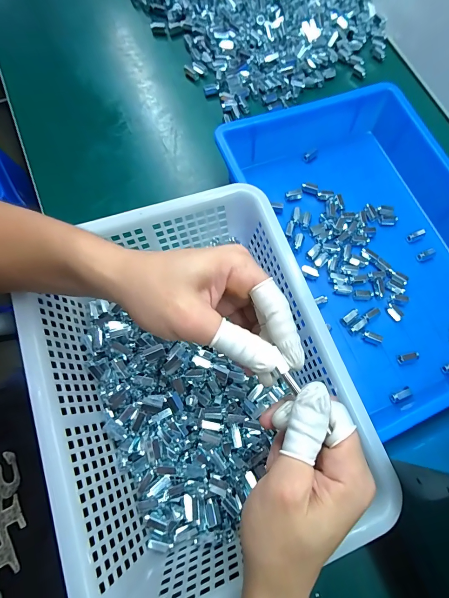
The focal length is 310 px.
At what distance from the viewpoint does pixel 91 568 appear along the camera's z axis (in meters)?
0.217

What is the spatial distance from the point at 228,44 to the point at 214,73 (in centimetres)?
5.4

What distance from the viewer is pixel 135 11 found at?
538mm

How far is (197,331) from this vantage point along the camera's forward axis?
0.184 m

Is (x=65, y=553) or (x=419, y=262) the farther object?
(x=419, y=262)

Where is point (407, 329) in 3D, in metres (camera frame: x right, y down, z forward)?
(0.213, 0.036, 0.332)

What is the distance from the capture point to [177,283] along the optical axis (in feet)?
0.607

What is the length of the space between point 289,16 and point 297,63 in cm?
8.0

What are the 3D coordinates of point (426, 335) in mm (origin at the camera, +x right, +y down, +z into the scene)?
(234, 43, 329)

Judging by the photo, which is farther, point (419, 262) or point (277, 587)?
point (419, 262)

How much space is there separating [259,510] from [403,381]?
0.775ft

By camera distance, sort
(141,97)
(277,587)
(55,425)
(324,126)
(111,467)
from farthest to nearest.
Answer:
(141,97)
(324,126)
(111,467)
(55,425)
(277,587)

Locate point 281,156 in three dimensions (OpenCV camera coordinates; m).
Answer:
(0.080, -0.186, 0.419)

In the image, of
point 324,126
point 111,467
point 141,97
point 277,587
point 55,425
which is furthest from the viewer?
point 141,97

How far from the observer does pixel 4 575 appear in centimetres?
27.8

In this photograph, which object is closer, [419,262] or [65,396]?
[65,396]

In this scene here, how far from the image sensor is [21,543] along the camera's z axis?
30.9 centimetres

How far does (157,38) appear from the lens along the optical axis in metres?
0.520

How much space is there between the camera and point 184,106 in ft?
1.556

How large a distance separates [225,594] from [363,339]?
0.253m

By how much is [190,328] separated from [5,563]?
0.953ft

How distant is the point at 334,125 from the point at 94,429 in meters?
0.443

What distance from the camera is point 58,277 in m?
0.225
